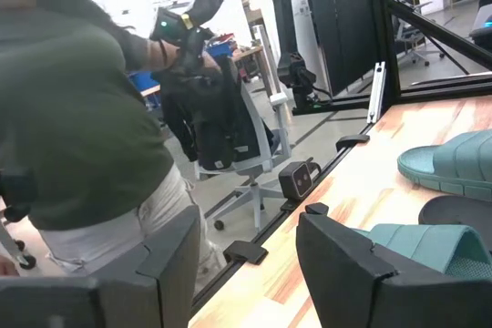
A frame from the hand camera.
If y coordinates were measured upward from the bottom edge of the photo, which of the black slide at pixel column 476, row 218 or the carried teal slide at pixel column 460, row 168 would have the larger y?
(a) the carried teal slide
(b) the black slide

a

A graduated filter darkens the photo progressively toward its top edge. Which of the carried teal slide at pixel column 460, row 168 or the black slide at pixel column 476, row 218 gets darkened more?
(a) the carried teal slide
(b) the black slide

a

